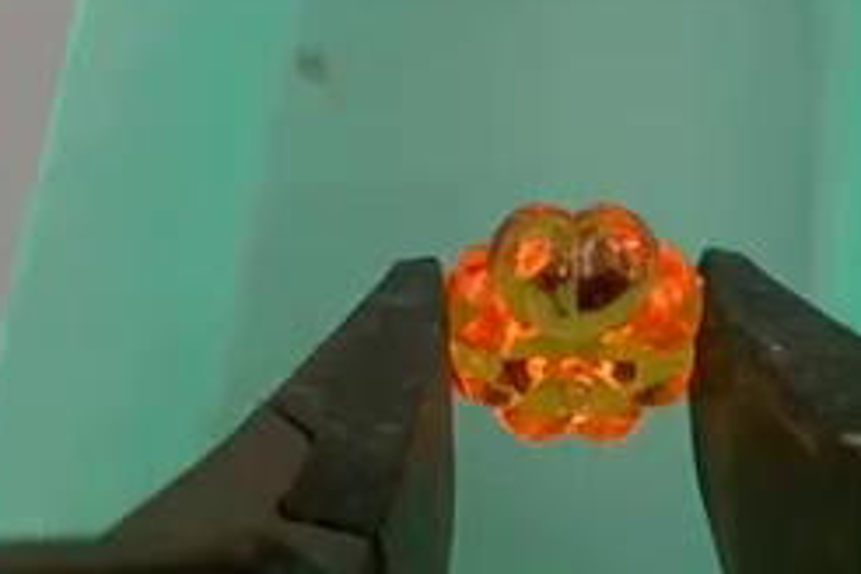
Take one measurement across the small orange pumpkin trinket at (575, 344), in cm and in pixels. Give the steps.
True size: about 2.2 cm
Opposite edges: (575, 211), (575, 439)
Size in the image = 439 - 211 = 228 px
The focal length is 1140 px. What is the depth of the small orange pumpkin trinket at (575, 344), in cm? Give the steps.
Depth = focal length * true size / size in the image = 1140 * 2.2 / 228 = 11.0 cm
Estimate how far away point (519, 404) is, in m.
0.11
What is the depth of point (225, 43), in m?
0.23
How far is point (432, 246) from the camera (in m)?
0.22
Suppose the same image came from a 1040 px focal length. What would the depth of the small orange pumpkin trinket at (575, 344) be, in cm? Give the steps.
Depth = focal length * true size / size in the image = 1040 * 2.2 / 228 = 10.0 cm
